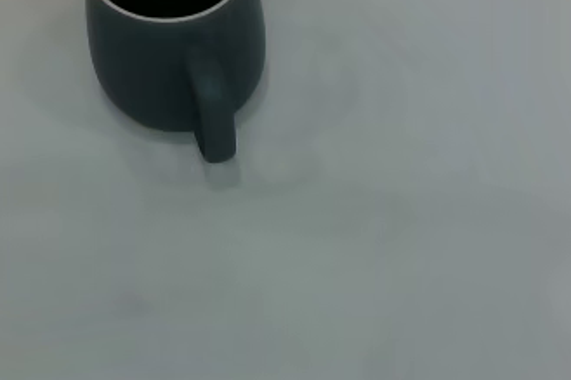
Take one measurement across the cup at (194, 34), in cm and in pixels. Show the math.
Real span ≈ 9.1 cm
Edge pixels: (89, 42), (263, 29)
Span in pixels = √((263 - 89)² + (42 - 29)²) = 174 px
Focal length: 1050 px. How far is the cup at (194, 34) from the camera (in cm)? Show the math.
Depth = focal length × real span / span in pixels = 1050 × 9.1 / 174 = 54.9 cm
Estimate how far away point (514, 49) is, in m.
0.60
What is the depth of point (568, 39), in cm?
60.7
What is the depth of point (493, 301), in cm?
52.8
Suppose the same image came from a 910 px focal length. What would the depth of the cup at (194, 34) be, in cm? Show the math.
Depth = focal length × real span / span in pixels = 910 × 9.1 / 174 = 47.6 cm
